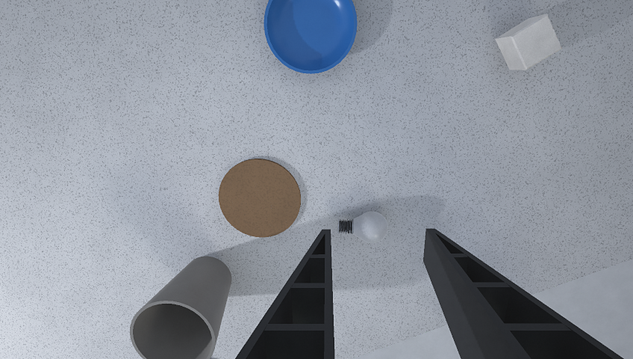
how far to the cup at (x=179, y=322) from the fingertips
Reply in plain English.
approx 35.4 cm

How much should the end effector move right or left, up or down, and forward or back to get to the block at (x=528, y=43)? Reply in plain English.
Estimate: 16.2 cm right, 7.5 cm up and 23.3 cm forward.

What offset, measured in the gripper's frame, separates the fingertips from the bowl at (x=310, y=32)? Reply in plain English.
You'd move 3.5 cm left, 8.5 cm up and 26.7 cm forward.

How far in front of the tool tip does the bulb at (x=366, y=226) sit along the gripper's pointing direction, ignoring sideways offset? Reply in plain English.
23.0 cm along the approach axis.

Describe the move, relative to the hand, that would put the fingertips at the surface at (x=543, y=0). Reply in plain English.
About 18.7 cm right, 11.3 cm up and 26.9 cm forward.

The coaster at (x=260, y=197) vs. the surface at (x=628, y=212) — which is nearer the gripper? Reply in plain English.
That's the coaster at (x=260, y=197).

